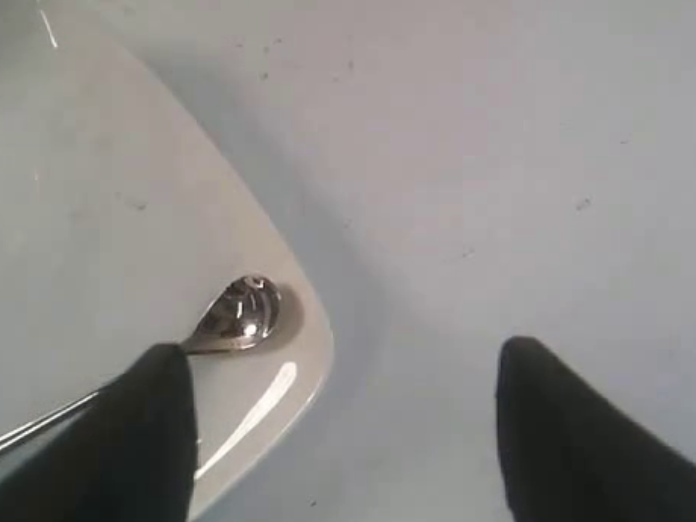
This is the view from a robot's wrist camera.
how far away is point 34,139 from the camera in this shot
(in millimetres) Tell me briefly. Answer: Point 34,139 sits 355 millimetres from the camera.
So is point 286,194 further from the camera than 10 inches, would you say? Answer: yes
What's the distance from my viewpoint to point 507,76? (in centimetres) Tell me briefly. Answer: From the lens, point 507,76 is about 36.9 centimetres away.
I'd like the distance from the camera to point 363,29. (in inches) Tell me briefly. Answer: In this image, the depth of point 363,29 is roughly 14.7 inches.
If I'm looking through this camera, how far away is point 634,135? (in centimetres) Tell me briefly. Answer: Point 634,135 has a depth from the camera of 36.3 centimetres.
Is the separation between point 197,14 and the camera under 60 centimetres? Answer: yes
